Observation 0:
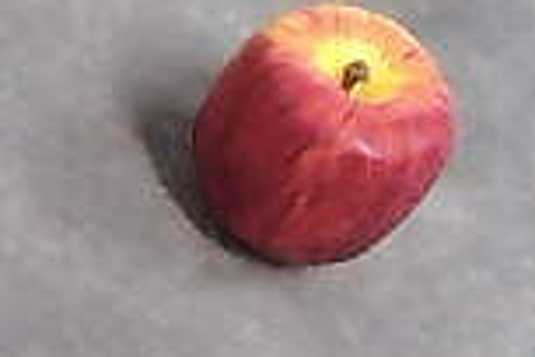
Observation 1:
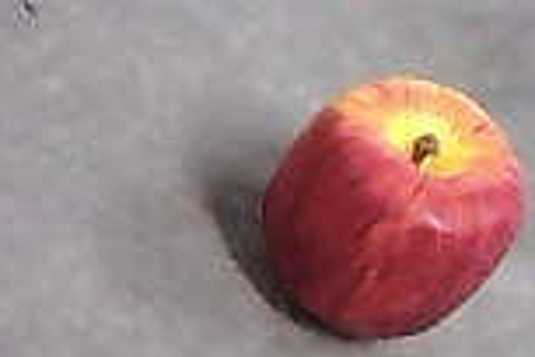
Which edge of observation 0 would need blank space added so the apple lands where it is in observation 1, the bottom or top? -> top
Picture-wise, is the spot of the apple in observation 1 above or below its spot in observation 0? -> below
